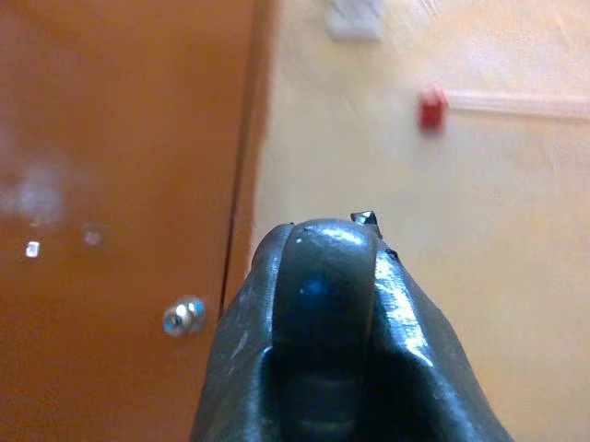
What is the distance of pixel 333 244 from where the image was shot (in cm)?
6.0

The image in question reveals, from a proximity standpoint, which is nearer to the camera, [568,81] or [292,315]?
[292,315]

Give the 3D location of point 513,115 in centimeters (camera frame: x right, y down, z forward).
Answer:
(29.4, -13.6, 50.3)

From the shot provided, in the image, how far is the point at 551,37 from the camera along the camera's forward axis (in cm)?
49.6

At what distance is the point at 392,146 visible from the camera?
20.67 inches

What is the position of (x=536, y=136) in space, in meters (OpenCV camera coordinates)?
(0.323, -0.106, 0.500)

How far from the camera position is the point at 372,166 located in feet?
1.735

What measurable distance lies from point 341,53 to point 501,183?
28.6 cm

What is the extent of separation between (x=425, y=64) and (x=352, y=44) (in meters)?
0.106

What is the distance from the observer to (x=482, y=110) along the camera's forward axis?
1.668 feet

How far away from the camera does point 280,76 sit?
54.9 centimetres

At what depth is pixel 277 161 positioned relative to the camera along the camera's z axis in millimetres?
556

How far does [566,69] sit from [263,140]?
1.354 feet

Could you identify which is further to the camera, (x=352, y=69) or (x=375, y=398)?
(x=352, y=69)

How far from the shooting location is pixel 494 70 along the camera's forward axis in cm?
50.7

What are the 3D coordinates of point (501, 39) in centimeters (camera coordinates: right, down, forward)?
(27.9, -24.0, 50.6)

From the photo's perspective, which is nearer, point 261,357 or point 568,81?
point 261,357

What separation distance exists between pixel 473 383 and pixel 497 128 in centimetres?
53.1

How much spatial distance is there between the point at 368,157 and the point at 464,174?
132mm

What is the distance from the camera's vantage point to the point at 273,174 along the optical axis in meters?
0.559

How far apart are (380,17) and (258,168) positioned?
10.78 inches
